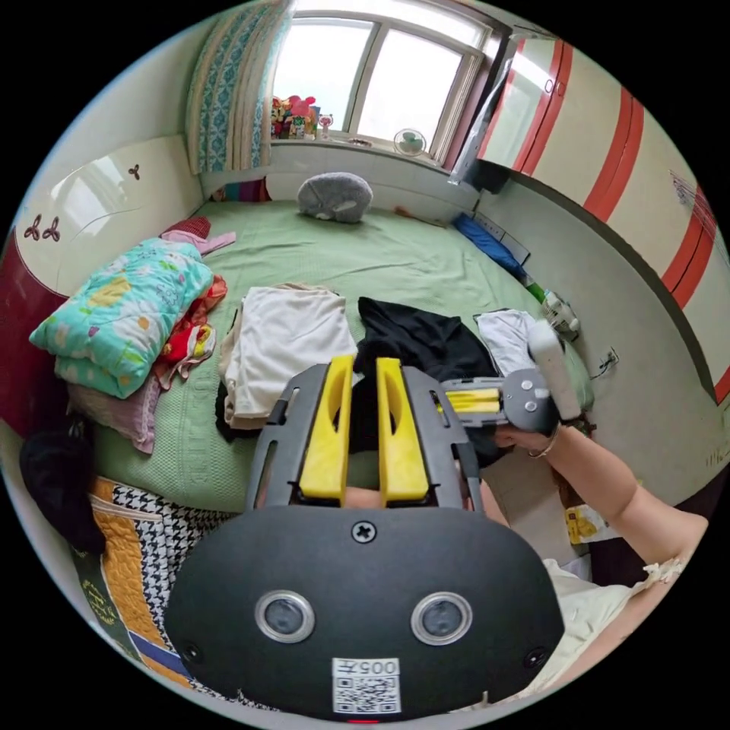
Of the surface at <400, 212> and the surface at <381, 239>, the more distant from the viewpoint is the surface at <400, 212>.
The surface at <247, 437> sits 391 millimetres from the camera.
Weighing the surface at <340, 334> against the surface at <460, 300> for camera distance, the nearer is the surface at <340, 334>.
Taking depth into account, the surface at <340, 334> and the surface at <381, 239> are 855 millimetres apart.
